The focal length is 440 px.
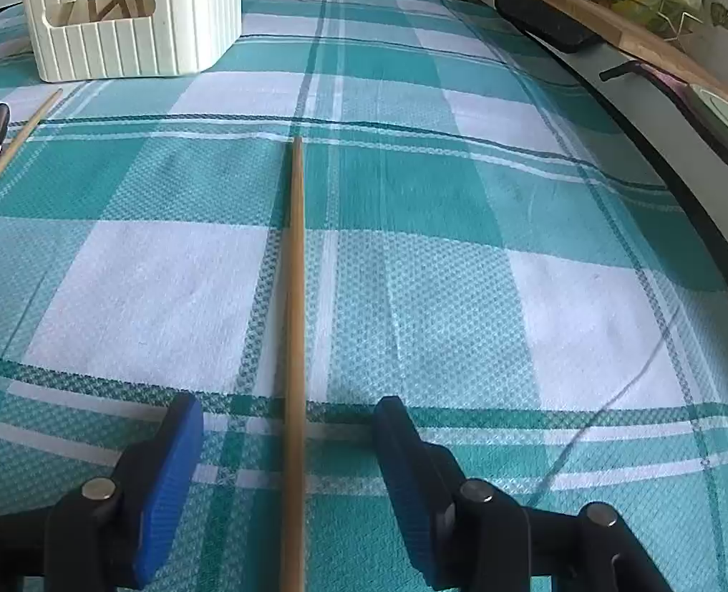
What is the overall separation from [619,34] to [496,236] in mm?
294

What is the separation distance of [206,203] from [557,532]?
17.6 centimetres

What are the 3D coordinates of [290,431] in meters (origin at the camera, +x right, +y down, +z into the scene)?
(-0.020, 0.039, 0.122)

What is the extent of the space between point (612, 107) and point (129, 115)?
1.319 ft

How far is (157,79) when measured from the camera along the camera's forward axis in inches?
10.47

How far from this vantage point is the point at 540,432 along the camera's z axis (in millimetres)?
134

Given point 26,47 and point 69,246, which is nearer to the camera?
point 69,246

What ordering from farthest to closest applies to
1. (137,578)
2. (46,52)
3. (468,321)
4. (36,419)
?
1. (46,52)
2. (468,321)
3. (36,419)
4. (137,578)

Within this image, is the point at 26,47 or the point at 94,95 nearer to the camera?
the point at 94,95

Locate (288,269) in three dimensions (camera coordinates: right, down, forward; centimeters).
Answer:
(-2.8, -1.0, 16.3)

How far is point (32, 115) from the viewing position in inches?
8.71

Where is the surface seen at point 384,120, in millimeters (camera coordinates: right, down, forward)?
(15, -106, 253)

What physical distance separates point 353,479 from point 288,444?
0.021 meters

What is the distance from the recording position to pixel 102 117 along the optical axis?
0.738 feet

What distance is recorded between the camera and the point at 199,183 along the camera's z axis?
0.189m

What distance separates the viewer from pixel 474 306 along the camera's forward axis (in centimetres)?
16.5

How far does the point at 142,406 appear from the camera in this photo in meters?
0.118

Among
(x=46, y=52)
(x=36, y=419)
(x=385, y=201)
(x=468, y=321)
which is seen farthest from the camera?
(x=46, y=52)

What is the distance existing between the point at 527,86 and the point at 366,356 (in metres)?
0.321

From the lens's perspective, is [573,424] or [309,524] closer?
[309,524]

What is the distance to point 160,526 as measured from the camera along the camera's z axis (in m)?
0.068

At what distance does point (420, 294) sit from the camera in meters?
0.164

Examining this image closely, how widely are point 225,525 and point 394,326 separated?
0.086m
